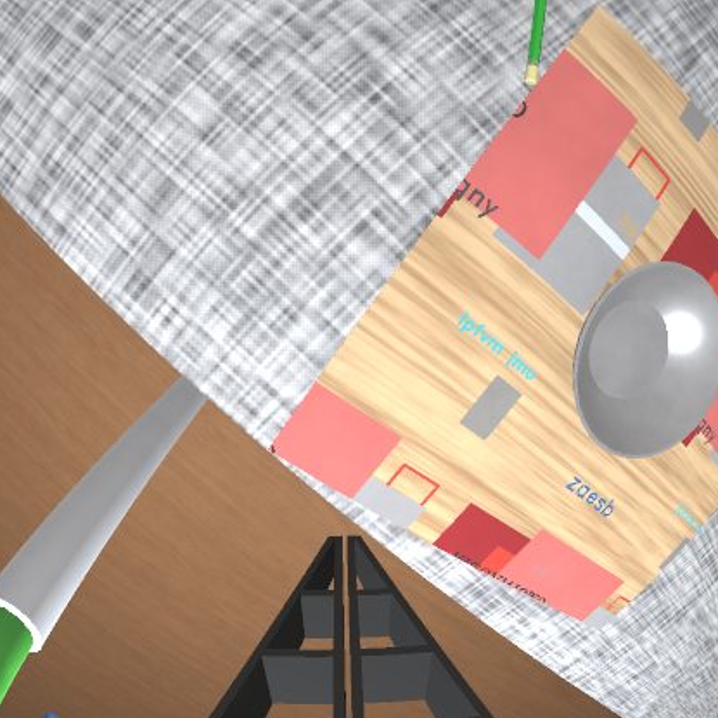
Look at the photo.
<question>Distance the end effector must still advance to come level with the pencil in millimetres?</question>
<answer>Around 191mm</answer>
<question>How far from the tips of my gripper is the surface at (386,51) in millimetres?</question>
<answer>Around 285mm</answer>
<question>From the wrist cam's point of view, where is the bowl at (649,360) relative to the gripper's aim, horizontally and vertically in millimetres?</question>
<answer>Right 234mm / up 1mm</answer>
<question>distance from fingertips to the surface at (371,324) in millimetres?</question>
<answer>Around 205mm</answer>
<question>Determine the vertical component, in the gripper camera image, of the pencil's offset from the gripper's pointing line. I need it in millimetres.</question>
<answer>Up 224mm</answer>
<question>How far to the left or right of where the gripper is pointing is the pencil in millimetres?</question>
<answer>Right 127mm</answer>
